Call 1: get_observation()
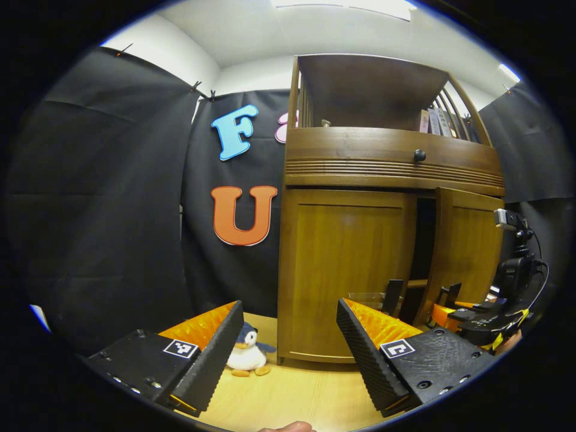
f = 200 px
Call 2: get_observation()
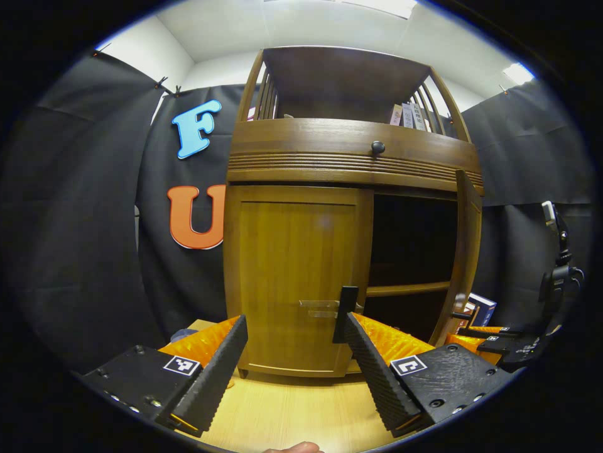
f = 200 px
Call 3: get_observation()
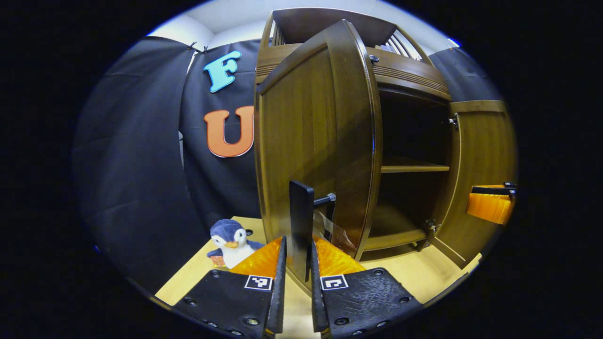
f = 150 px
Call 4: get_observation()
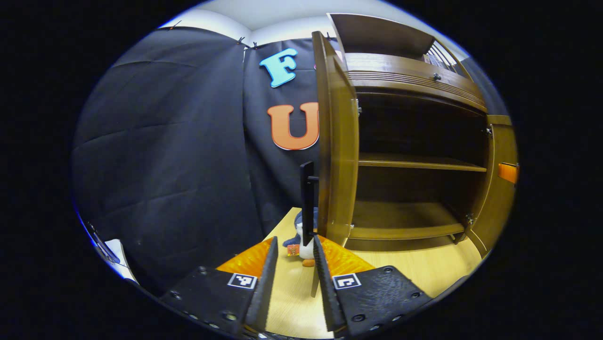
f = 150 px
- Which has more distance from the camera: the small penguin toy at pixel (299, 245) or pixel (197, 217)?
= pixel (197, 217)
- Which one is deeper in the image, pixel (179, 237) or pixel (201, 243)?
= pixel (201, 243)
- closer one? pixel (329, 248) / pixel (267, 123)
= pixel (329, 248)
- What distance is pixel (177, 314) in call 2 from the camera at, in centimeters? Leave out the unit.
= 70.5
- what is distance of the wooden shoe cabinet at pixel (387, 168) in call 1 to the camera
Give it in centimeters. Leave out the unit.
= 30.9
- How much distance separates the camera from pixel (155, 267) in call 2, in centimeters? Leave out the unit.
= 68.3
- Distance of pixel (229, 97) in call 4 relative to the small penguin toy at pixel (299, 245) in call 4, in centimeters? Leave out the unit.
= 77.2
